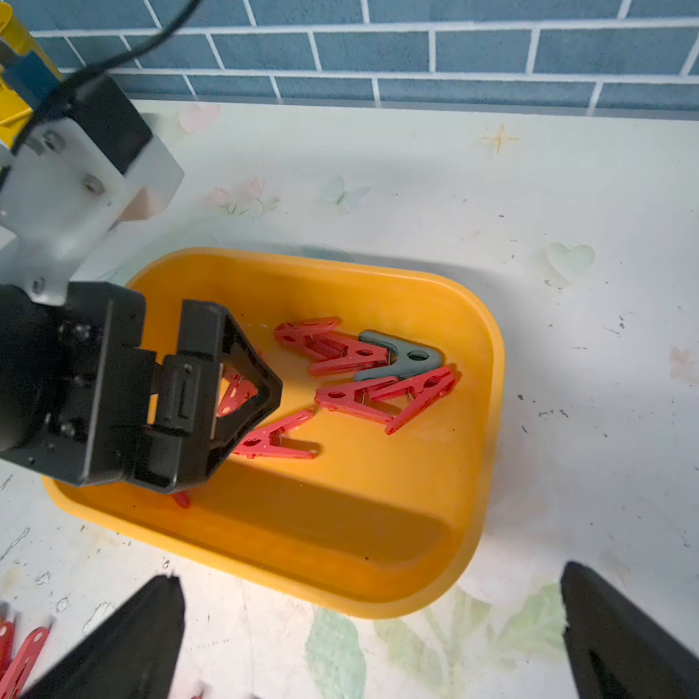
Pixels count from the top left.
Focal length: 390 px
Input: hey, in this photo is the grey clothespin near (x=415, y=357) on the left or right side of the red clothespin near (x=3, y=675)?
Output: right
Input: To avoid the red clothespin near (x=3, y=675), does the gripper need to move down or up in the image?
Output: up
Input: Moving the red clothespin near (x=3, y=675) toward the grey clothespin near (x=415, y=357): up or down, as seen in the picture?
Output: up
